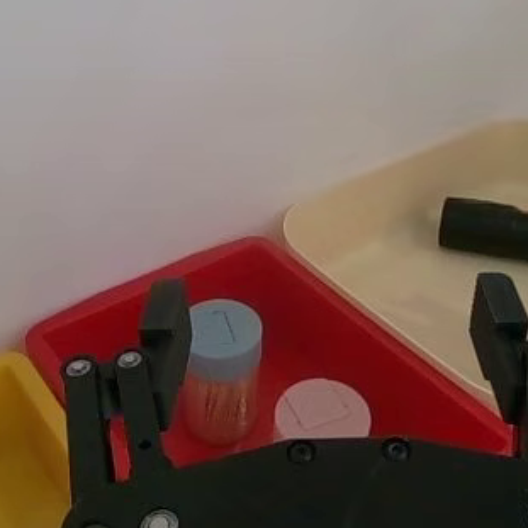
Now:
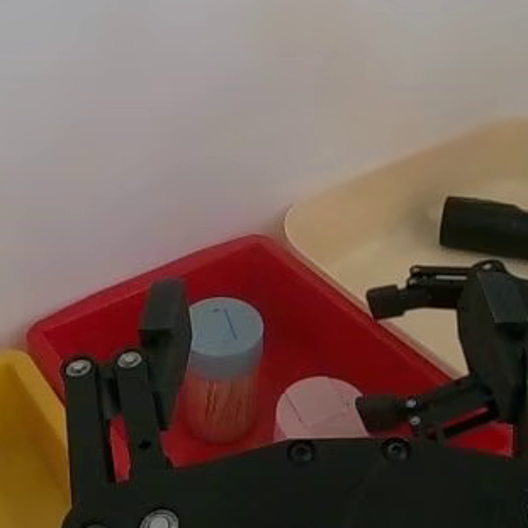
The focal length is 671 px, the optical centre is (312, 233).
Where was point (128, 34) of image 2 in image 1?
[126, 37]
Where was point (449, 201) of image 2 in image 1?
[448, 202]
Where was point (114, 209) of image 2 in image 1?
[113, 211]
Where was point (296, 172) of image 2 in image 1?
[294, 173]
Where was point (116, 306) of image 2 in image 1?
[115, 308]
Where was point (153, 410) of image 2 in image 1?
on the gripper
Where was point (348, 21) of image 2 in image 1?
[347, 22]
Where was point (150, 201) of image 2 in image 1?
[148, 203]
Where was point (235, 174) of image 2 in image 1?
[233, 175]
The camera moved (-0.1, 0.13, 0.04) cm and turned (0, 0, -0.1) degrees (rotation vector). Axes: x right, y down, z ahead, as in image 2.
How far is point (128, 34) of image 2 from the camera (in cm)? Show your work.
Same point in image 1: (126, 37)
Lens distortion: small
Without the rotation = (126, 37) rotated by (0, 0, 0.1) degrees = (126, 37)
Shift in y = 37 − 34 = 3 px, too small to triangulate
Depth ≈ 37.1 cm
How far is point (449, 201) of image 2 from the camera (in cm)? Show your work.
Same point in image 1: (448, 202)
Lens distortion: small
Without the rotation = (448, 202) rotated by (0, 0, 0.1) degrees = (448, 202)
Shift in x = 448 − 449 = -1 px, too small to triangulate
Depth ≈ 64.2 cm
